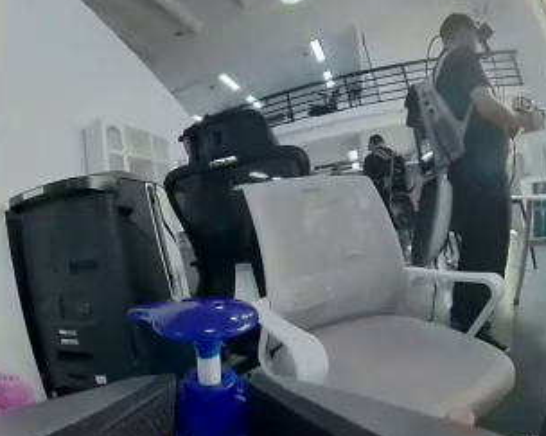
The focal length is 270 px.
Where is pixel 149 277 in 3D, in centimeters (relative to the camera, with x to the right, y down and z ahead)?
(-49.1, 23.8, 99.9)

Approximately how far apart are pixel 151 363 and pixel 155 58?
672.2cm

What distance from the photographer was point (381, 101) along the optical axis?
5393 millimetres

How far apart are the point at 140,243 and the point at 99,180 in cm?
29.5

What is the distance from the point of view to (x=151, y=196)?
42.93 inches

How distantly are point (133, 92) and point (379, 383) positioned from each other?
3.379 m

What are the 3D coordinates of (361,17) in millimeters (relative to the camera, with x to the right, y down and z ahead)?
(2117, -4387, 5406)

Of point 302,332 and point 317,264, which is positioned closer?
point 302,332

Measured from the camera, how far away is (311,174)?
908mm

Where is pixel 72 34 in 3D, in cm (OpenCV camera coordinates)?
(-184.4, -189.4, 196.3)

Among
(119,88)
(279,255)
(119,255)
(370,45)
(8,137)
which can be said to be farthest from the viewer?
(370,45)

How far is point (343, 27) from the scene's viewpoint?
5689 millimetres

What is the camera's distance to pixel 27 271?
824mm

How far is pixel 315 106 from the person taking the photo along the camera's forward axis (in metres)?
5.712

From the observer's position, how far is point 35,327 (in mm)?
826

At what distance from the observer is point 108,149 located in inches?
82.18

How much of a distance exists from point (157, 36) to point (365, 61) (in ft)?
15.233

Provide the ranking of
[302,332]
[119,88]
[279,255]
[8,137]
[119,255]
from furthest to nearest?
[119,88], [8,137], [119,255], [279,255], [302,332]

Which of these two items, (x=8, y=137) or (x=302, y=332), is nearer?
(x=302, y=332)

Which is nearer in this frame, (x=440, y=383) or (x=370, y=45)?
(x=440, y=383)

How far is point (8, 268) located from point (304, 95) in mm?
6082

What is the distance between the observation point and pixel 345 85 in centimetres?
568.3

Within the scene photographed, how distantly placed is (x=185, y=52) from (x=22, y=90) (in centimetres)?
508.2
